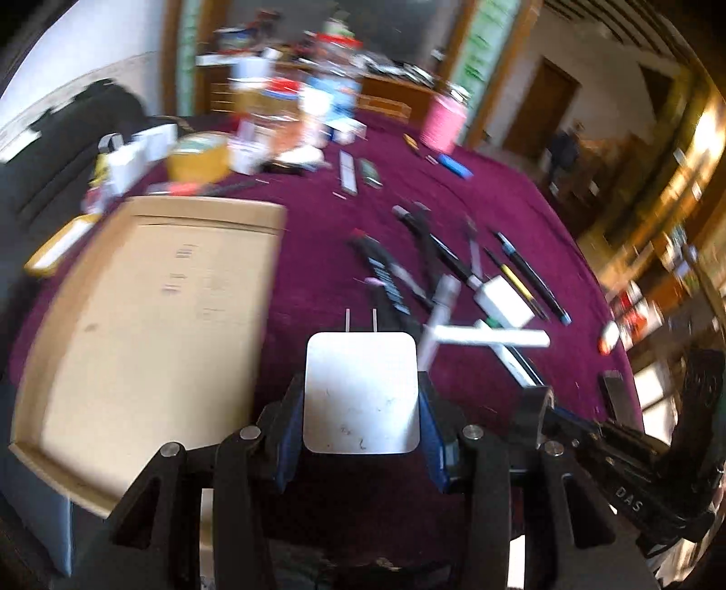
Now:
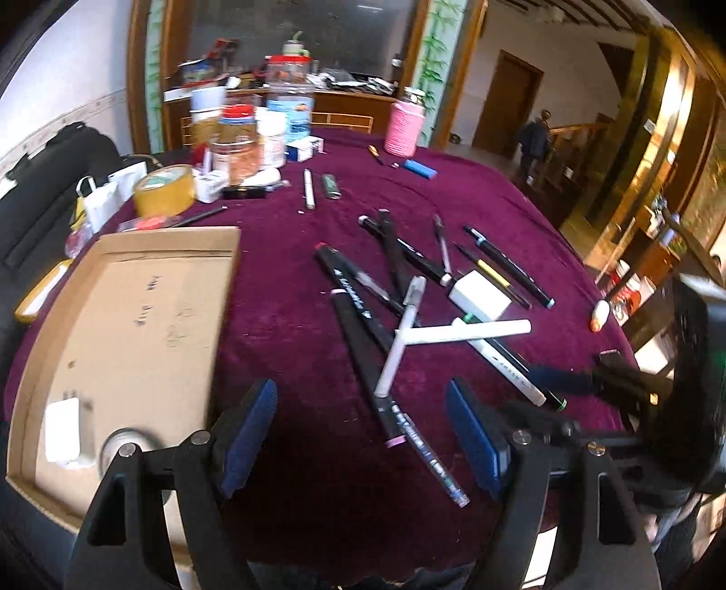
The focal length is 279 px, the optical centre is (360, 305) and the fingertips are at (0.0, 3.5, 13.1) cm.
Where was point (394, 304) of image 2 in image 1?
[424, 300]
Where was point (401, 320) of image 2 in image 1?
[430, 317]
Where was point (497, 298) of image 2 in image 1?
[520, 307]
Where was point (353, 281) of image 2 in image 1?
[387, 272]
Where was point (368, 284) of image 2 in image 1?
[401, 277]
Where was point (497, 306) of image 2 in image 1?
[520, 315]
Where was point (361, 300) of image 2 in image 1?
[394, 292]
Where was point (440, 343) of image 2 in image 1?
[467, 345]
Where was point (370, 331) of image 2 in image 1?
[402, 324]
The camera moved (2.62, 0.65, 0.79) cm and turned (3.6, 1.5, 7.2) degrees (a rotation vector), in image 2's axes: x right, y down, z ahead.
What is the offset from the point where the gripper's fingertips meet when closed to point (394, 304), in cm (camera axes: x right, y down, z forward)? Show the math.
Same point in image 1: (424, 300)
Lens distortion: too large to triangulate
Depth by eye: about 27.3 cm
Right of the camera = (x - centre x) * depth / focal length = (394 - 360) * 27.3 / 279 = 3.3 cm
Down from the camera = (y - centre y) * depth / focal length = (304 - 305) * 27.3 / 279 = -0.1 cm
From the fingertips = (right, down, depth) - fingertips = (3.3, -0.1, 27.3) - (0.0, 3.5, 13.1) = (3.3, -3.6, 14.2) cm
Between the fingers? no
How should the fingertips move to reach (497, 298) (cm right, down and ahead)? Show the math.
Same point in image 1: (520, 307)
Lens distortion: too large to triangulate
Depth by eye: about 28.0 cm
Right of the camera: about 15.0 cm
Down from the camera: about -0.7 cm
From the fingertips = (right, down, depth) - fingertips = (15.0, -0.7, 28.0) - (0.0, 3.5, 13.1) = (15.0, -4.2, 14.9) cm
Between the fingers? no
